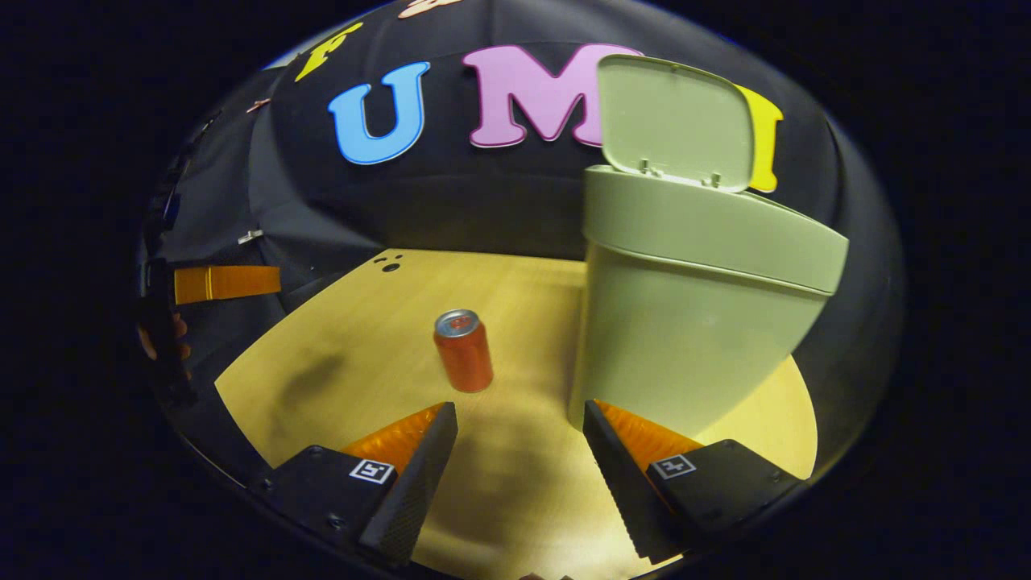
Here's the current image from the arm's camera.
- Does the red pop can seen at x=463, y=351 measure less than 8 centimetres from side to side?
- Yes
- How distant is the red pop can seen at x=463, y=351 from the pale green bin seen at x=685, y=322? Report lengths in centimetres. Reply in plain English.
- The distance from the pale green bin seen at x=685, y=322 to the red pop can seen at x=463, y=351 is 22.9 centimetres.
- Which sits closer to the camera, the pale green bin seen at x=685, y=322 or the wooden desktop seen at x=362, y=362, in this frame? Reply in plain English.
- Of the wooden desktop seen at x=362, y=362 and the pale green bin seen at x=685, y=322, the one nearer the lens is the pale green bin.
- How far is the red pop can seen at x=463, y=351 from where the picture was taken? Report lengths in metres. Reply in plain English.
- The z-distance from the camera to the red pop can seen at x=463, y=351 is 0.285 metres.
